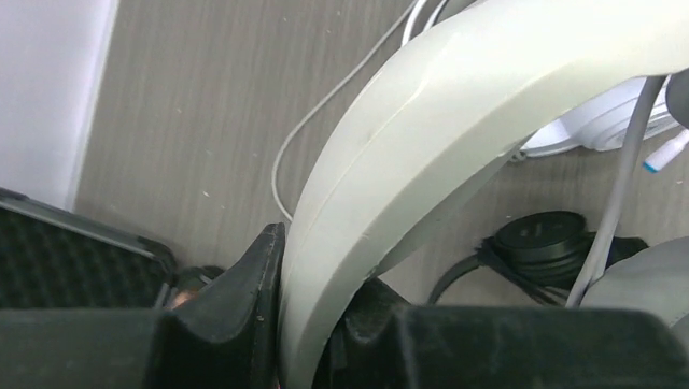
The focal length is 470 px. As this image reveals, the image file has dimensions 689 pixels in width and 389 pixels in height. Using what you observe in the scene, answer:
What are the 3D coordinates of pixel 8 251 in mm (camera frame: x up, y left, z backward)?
(-57, 330, -431)

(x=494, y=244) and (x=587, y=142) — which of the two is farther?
(x=494, y=244)

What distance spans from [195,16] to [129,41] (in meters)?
0.108

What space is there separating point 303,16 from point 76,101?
34.2 cm

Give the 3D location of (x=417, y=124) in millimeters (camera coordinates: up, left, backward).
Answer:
(12, -12, -78)

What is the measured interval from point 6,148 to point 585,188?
2.051ft

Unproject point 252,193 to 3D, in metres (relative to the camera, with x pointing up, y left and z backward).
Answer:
(0.001, 0.101, -0.504)

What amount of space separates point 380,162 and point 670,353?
0.168ft

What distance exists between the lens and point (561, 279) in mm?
344

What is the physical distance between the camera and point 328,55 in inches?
19.18

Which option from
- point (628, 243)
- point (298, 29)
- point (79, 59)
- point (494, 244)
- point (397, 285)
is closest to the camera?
point (628, 243)

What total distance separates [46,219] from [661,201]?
0.530 meters

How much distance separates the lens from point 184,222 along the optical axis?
53.1 centimetres

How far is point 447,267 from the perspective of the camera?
0.427m

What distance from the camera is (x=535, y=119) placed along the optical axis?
71 millimetres

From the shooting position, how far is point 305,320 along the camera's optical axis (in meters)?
0.085

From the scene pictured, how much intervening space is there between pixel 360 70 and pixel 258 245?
0.381 metres

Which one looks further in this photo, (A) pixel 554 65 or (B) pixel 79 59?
(B) pixel 79 59

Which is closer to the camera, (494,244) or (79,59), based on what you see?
(494,244)

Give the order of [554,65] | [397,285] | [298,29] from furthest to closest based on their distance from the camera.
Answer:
1. [298,29]
2. [397,285]
3. [554,65]

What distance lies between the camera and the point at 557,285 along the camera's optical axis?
0.347 meters

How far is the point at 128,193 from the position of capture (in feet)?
1.852

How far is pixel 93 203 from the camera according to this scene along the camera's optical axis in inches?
23.01
